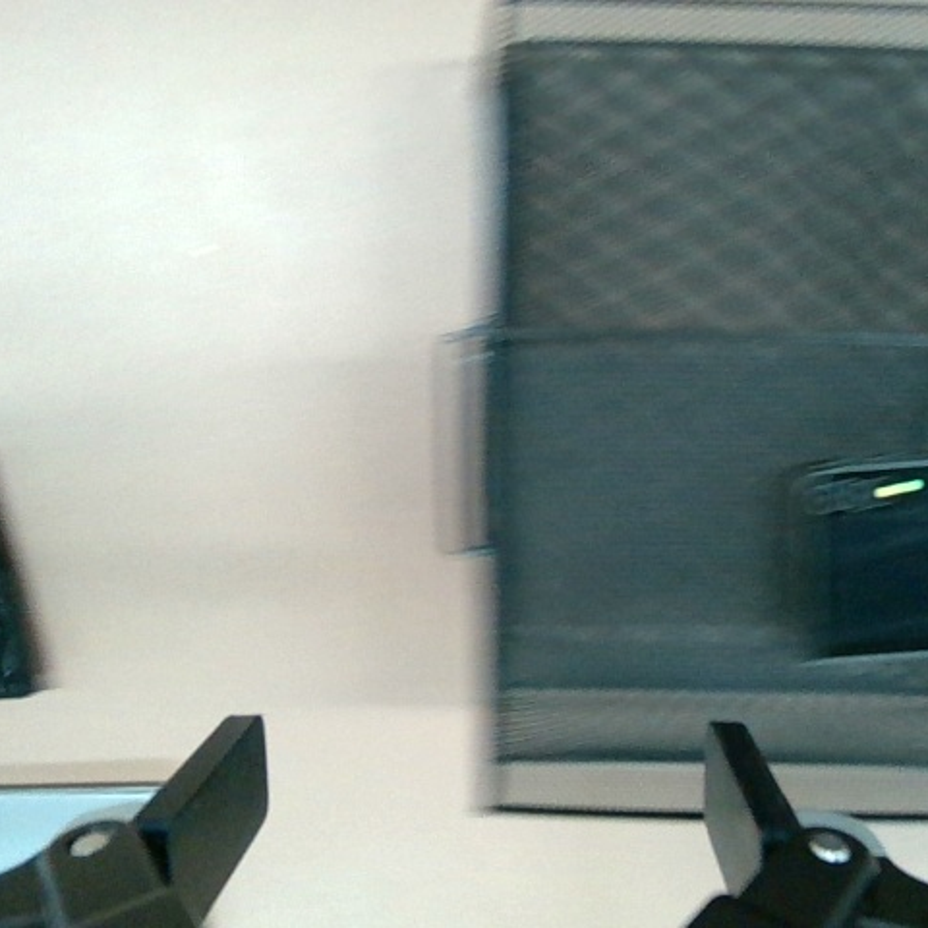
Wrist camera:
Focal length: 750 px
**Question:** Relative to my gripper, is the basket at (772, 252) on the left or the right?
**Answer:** Right.

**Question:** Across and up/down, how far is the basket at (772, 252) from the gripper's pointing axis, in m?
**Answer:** Right 0.136 metres; up 0.146 metres.

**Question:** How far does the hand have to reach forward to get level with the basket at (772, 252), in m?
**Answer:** ~0.251 metres.

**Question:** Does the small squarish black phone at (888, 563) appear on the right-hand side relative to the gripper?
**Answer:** Yes.

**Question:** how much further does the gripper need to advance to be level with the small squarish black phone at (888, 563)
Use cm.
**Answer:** ~12.9 centimetres.

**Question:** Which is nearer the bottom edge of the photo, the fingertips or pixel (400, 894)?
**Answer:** Pixel (400, 894).

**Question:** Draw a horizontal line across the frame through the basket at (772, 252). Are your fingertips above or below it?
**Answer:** Below.

